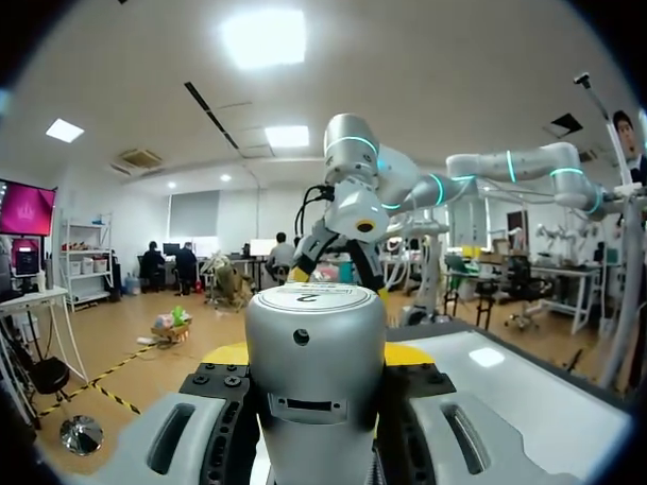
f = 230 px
Which one is closer to the lens, the spot at pixel x=340, y=230 or the spot at pixel x=503, y=277, in this image? Answer in a sentence.
Out of the spot at pixel x=340, y=230 and the spot at pixel x=503, y=277, closest to the camera is the spot at pixel x=340, y=230.
Which one is closer to the lens, the spot at pixel x=333, y=61 or the spot at pixel x=343, y=118, in this image? Answer in a sentence.
Out of the spot at pixel x=333, y=61 and the spot at pixel x=343, y=118, closest to the camera is the spot at pixel x=343, y=118.
Which one is closer to the lens, the spot at pixel x=163, y=170 or the spot at pixel x=368, y=182, in this image? Answer in a sentence.
Out of the spot at pixel x=163, y=170 and the spot at pixel x=368, y=182, closest to the camera is the spot at pixel x=368, y=182.
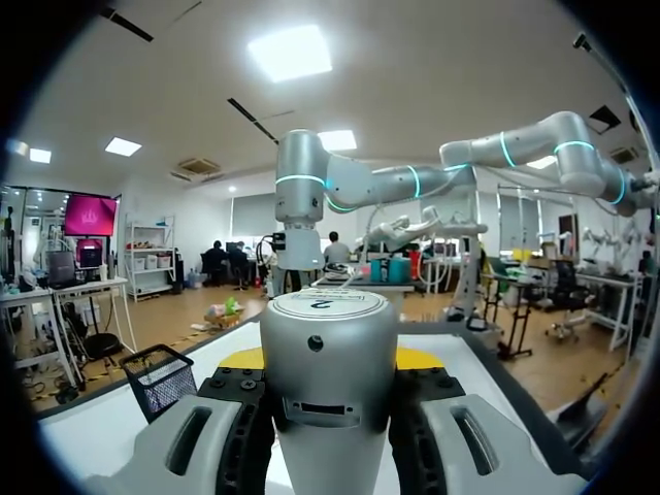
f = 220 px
Which one is closer to the lens, the spot at pixel x=172, y=153 or the spot at pixel x=171, y=364, in this image? Answer in a sentence.
Out of the spot at pixel x=172, y=153 and the spot at pixel x=171, y=364, closest to the camera is the spot at pixel x=171, y=364.
Which one is closer to the lens, the spot at pixel x=306, y=245 or the spot at pixel x=172, y=137, in this image? Answer in a sentence.
Out of the spot at pixel x=306, y=245 and the spot at pixel x=172, y=137, closest to the camera is the spot at pixel x=306, y=245.
Which one is closer to the lens, the spot at pixel x=186, y=288 or the spot at pixel x=163, y=297, in this image? Answer in a sentence.
Out of the spot at pixel x=186, y=288 and the spot at pixel x=163, y=297, closest to the camera is the spot at pixel x=163, y=297.
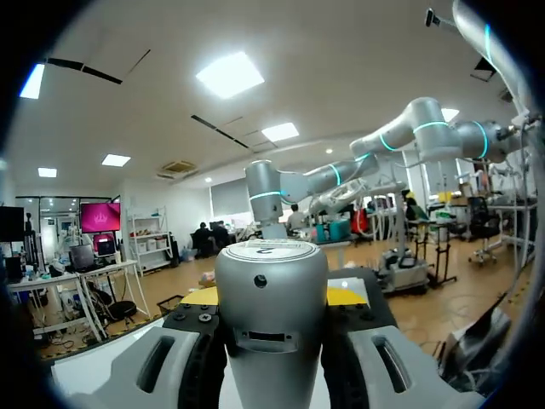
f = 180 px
Which one is closer to the lens, the spot at pixel x=339, y=138 or the spot at pixel x=357, y=82, in this image? Answer in a sentence.
Out of the spot at pixel x=339, y=138 and the spot at pixel x=357, y=82, closest to the camera is the spot at pixel x=357, y=82.
Which one is closer to the lens, the spot at pixel x=270, y=98 or the spot at pixel x=413, y=288, in this image? Answer in a sentence.
Out of the spot at pixel x=270, y=98 and the spot at pixel x=413, y=288, closest to the camera is the spot at pixel x=413, y=288.
Which one is closer to the lens, the spot at pixel x=211, y=115 or the spot at pixel x=243, y=234, in this image? Answer in a sentence.
Out of the spot at pixel x=211, y=115 and the spot at pixel x=243, y=234, closest to the camera is the spot at pixel x=211, y=115.
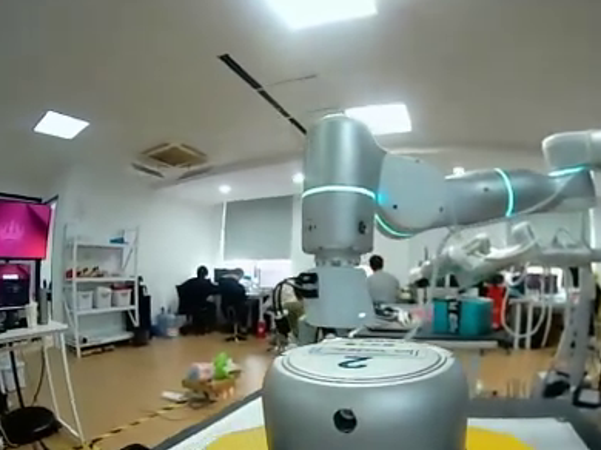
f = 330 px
Which one is closer to the lens, the spot at pixel x=446, y=157 or the spot at pixel x=161, y=214, in this image? Answer in a sentence.
Out of the spot at pixel x=446, y=157 and the spot at pixel x=161, y=214, closest to the camera is the spot at pixel x=446, y=157.
Which one is closer to the lens, the spot at pixel x=325, y=248 or the spot at pixel x=558, y=381, in this image? Answer in a sentence.
Out of the spot at pixel x=325, y=248 and the spot at pixel x=558, y=381, closest to the camera is the spot at pixel x=325, y=248.
Which one is closer to the lens, the spot at pixel x=284, y=265 or the spot at pixel x=532, y=119, in this image? Answer in a sentence.
Out of the spot at pixel x=284, y=265 and the spot at pixel x=532, y=119, closest to the camera is the spot at pixel x=532, y=119.
